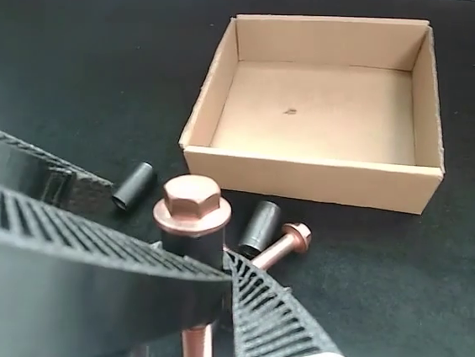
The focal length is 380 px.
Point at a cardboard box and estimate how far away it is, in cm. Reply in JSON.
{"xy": [307, 177], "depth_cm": 25.7}
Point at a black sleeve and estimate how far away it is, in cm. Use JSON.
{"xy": [189, 242], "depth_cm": 11.2}
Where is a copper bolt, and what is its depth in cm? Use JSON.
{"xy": [189, 203], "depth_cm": 11.0}
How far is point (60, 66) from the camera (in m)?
0.433
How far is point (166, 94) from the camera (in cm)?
37.6
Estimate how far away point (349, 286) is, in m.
0.235
